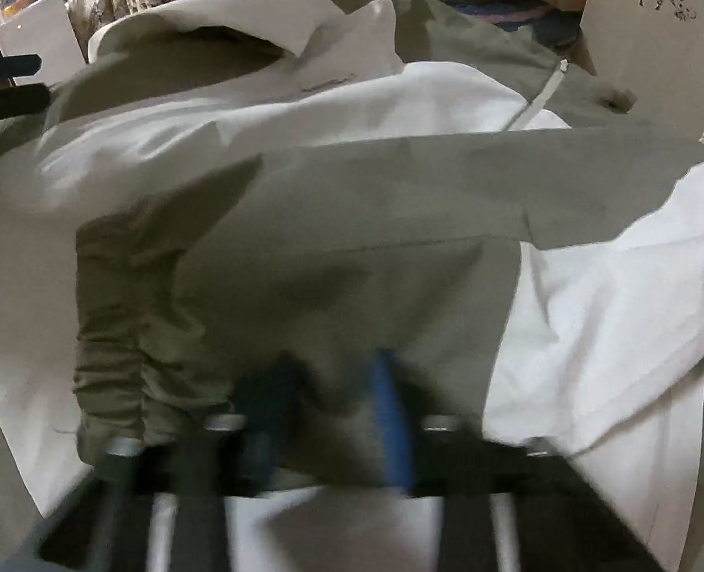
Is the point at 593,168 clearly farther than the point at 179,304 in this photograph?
Yes

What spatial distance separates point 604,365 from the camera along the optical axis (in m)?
0.118

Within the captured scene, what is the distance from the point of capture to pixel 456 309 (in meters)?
0.128

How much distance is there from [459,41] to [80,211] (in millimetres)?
371

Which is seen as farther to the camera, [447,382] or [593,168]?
[593,168]

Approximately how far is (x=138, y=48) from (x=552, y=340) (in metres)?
0.298

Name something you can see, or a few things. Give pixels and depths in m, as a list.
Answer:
- gathered cuff (127, 328): 0.108 m
- jacket (387, 195): 0.145 m

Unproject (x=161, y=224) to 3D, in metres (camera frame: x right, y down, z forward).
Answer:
(-0.080, -0.026, 0.127)

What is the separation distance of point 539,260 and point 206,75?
9.67 inches

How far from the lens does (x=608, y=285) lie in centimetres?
13.7

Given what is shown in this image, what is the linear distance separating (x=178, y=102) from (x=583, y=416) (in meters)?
0.279

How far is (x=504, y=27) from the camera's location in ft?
3.185

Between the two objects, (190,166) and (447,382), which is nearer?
(447,382)

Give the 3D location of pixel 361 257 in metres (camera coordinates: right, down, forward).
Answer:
(0.004, -0.011, 0.130)

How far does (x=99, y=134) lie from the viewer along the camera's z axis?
0.144 metres

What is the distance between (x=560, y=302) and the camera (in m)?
0.134

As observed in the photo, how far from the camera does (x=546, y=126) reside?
0.208 m

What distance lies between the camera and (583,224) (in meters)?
0.157
